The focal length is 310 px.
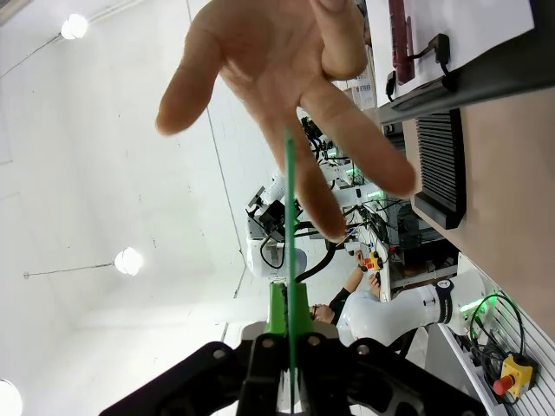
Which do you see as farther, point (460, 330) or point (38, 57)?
point (38, 57)

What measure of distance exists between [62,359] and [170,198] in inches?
123.21

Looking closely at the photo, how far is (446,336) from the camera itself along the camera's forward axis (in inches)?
34.89

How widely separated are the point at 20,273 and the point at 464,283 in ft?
16.639

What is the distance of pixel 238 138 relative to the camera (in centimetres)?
445.0

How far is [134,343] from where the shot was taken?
12.638ft

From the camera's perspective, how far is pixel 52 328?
147.61 inches

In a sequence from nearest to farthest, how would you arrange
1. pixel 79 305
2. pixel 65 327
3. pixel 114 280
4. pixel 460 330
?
1. pixel 460 330
2. pixel 65 327
3. pixel 79 305
4. pixel 114 280

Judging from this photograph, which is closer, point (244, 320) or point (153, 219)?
point (244, 320)

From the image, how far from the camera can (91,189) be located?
15.662ft

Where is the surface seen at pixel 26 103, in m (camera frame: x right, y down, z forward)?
(-4.051, -1.788, 3.587)

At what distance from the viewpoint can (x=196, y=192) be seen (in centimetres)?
480.8

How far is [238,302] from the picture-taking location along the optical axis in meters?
4.542

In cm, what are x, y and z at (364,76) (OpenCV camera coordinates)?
(49.2, -78.9, 161.4)

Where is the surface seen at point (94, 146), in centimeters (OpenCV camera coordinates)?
(-305.7, -114.5, 448.3)

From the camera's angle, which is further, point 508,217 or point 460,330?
point 460,330

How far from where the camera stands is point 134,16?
374.9cm

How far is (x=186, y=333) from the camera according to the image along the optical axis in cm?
400.7

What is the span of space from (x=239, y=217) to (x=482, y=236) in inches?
177.44

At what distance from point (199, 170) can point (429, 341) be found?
165.68 inches

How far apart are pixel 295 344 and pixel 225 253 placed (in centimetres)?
522.4

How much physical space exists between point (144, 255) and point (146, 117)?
2.419 meters

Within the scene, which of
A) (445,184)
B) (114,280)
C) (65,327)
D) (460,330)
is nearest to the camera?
(445,184)
